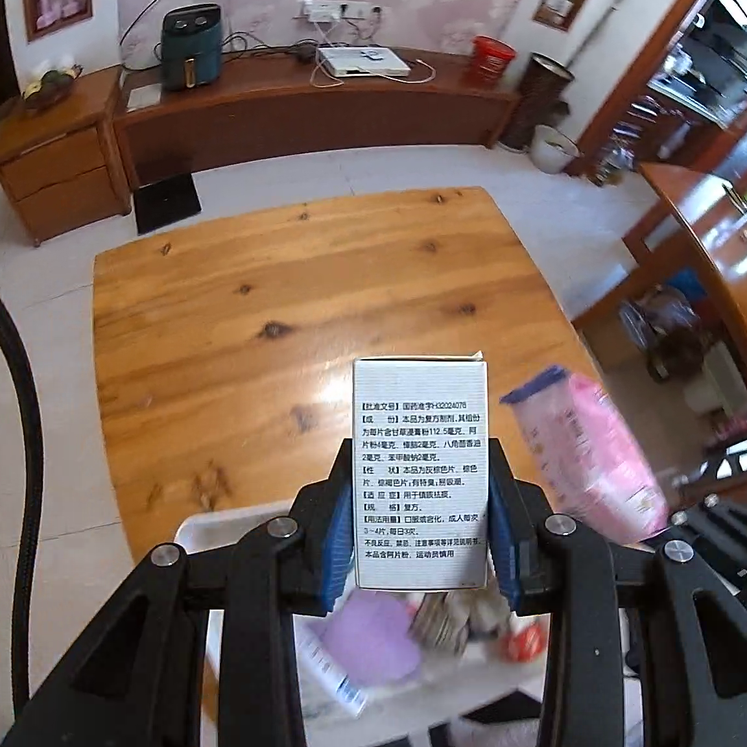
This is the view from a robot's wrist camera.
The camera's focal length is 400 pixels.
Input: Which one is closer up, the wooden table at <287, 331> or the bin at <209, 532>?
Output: The bin.
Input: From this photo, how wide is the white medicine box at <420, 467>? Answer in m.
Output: Close to 0.033 m.
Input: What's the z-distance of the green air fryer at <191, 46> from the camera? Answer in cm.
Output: I'd say 78.7 cm.
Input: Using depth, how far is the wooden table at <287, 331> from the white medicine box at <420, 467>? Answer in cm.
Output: ~37.0 cm
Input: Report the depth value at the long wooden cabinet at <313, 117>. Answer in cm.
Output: Estimated at 124.1 cm.
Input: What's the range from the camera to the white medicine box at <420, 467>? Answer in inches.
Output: 3.6 in from the camera.
